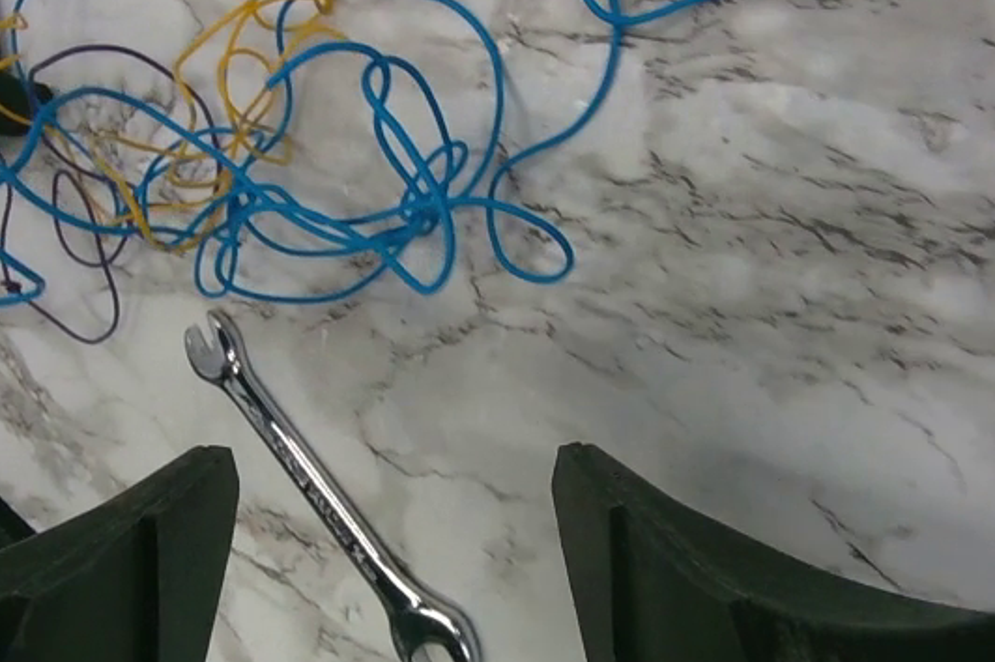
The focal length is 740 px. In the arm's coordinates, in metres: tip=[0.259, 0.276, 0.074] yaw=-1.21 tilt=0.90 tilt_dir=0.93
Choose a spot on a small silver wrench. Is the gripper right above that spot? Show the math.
Small silver wrench: pixel (425, 621)
Where the gripper would land: (524, 410)
Error right in the image ≈ -0.031 m
Error up in the image ≈ -0.068 m
Image right, in the arm's axes = (cos(yaw), sin(yaw)) = (cos(-1.21), sin(-1.21)) = (0.353, -0.936)
Image up, in the arm's axes = (-sin(yaw), cos(yaw)) = (0.936, 0.353)
Move = error right × image right + error up × image up = -0.031 × (0.353, -0.936) + (-0.068) × (0.936, 0.353) = (-0.075, 0.005) m
Goal = tip + move = (0.259, 0.276) + (-0.075, 0.005) = (0.184, 0.281) m
Length of the move = √((-0.075)² + 0.005²) = 0.075 m
Lined up (within 0.02 m)? 0.075 ≥ 0.02, so no
